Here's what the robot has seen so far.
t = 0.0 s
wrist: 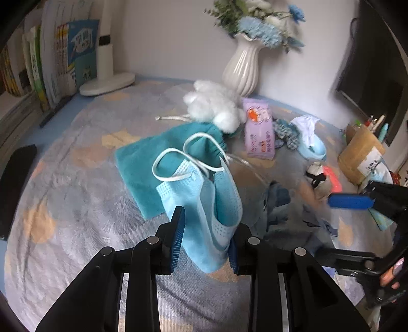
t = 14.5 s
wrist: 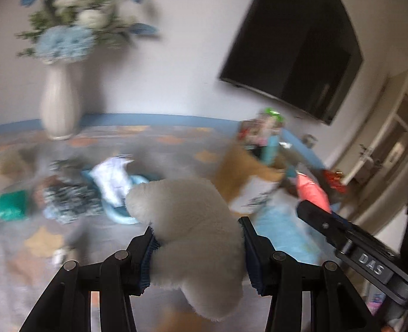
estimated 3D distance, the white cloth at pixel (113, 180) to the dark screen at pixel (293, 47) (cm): 56.8
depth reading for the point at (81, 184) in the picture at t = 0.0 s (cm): 12.7
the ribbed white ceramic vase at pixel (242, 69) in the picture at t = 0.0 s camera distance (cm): 29.6
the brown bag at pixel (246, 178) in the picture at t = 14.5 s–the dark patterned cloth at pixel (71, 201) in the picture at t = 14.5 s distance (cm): 21.4
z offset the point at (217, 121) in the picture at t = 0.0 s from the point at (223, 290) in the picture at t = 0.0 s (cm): 7.2
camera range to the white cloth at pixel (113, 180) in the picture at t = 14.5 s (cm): 20.7
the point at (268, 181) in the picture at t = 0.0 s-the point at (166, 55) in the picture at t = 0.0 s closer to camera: point at (268, 181) in the picture at t = 0.0 s
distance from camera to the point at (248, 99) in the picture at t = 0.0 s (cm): 21.1
